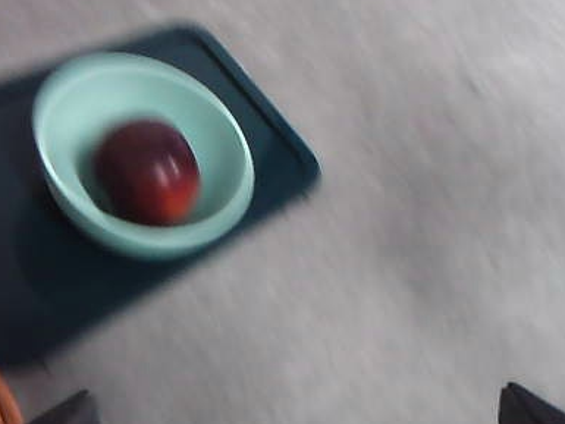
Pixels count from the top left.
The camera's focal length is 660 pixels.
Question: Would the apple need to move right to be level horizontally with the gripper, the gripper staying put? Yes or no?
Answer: yes

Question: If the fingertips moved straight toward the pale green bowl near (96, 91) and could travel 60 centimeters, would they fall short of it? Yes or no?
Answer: no

